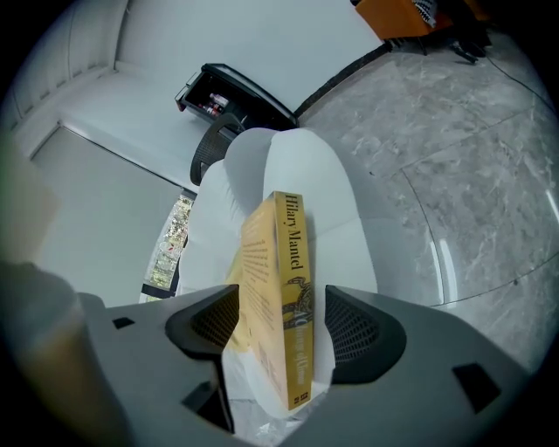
the spot at (162, 191) z distance from camera ... 915 millimetres
range to the spot at (240, 140) ... 346 millimetres
the spot at (233, 139) depth ... 962 millimetres
range the spot at (240, 140) to the spot at (303, 113) ... 1430 millimetres
the spot at (362, 150) depth (from camera) ... 465 millimetres
farther item, the spot at (327, 110) vs the spot at (303, 113) ... the spot at (303, 113)
